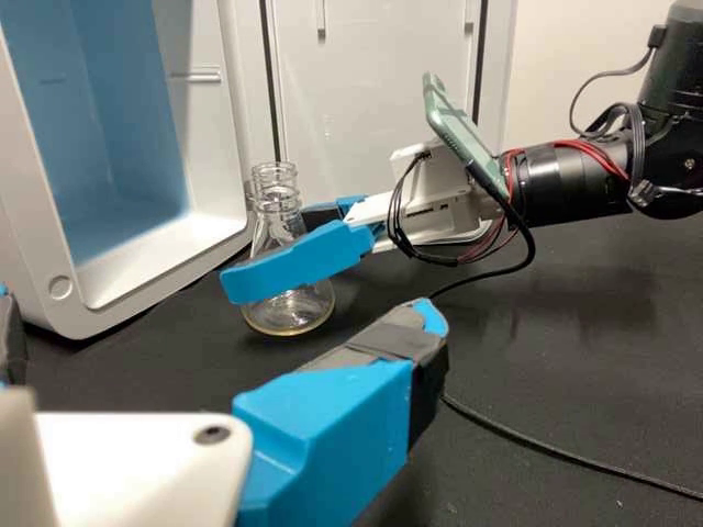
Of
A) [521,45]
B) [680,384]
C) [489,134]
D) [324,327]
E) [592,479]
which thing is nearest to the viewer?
[592,479]

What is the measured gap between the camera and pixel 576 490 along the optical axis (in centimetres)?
25.8

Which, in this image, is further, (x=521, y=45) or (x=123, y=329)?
(x=521, y=45)

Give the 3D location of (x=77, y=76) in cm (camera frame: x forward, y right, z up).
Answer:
(56.7, -30.8, 21.5)

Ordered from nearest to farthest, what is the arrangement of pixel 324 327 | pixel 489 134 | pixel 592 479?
pixel 592 479 → pixel 324 327 → pixel 489 134

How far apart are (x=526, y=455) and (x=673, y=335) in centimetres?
18.5

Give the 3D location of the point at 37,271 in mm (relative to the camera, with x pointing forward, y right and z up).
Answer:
(350, -219, -5)

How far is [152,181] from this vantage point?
2.001 feet

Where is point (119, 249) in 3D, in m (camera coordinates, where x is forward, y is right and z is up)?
(0.515, -0.239, 0.016)

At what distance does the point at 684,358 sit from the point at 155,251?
1.534ft

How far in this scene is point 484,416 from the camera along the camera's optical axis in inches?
12.11

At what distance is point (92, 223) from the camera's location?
58.1cm

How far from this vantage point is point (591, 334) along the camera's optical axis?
383 mm

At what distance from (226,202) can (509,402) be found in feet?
1.270

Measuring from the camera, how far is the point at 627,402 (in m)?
0.316

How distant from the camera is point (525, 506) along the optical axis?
0.822 ft

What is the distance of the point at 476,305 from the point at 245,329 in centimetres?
20.0

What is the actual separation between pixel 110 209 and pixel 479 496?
55.0 cm

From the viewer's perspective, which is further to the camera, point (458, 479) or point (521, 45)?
point (521, 45)

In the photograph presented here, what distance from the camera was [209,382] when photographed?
1.148 feet

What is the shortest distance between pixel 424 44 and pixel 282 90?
147mm

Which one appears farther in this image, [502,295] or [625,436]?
[502,295]

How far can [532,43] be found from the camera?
2.247 ft
